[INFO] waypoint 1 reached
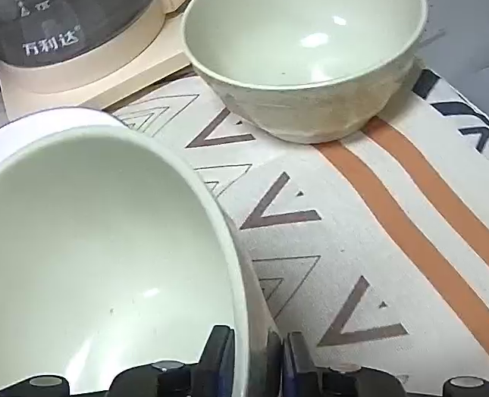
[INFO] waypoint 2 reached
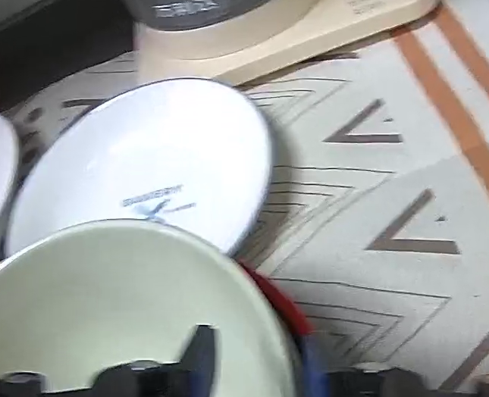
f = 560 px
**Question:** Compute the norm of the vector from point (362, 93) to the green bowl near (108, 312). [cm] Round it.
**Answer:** 22 cm

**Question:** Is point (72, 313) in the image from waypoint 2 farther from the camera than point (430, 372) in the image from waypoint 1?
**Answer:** no

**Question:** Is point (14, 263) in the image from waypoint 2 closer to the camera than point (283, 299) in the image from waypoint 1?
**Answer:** yes

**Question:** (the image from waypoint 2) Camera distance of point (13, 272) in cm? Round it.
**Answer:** 20 cm

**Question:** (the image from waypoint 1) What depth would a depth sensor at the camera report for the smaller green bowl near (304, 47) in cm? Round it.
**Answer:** 40 cm

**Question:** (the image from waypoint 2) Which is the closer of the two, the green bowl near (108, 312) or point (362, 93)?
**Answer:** the green bowl near (108, 312)

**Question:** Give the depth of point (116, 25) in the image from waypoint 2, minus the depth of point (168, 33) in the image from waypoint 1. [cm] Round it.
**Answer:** 7 cm

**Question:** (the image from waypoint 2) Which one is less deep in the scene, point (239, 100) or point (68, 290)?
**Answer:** point (68, 290)

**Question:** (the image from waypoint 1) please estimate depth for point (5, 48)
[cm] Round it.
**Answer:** 39 cm

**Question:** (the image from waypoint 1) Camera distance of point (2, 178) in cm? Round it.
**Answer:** 19 cm

